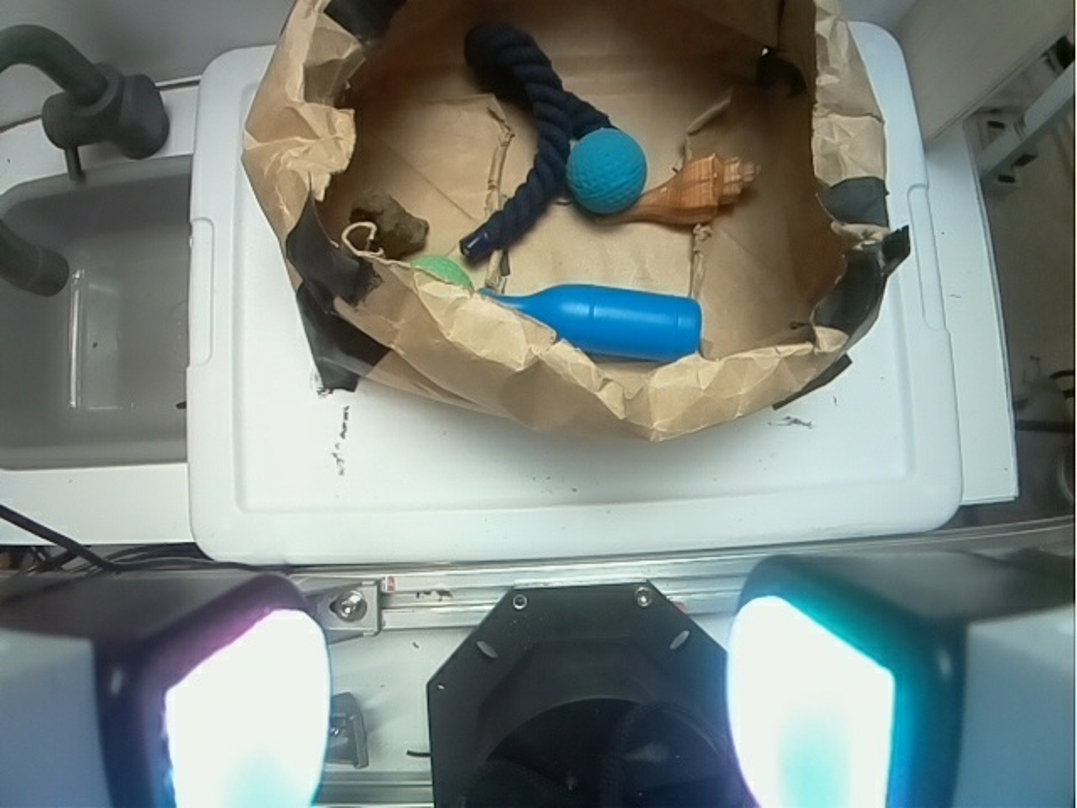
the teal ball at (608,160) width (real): 1.6 in
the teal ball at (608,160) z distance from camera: 11.0 in
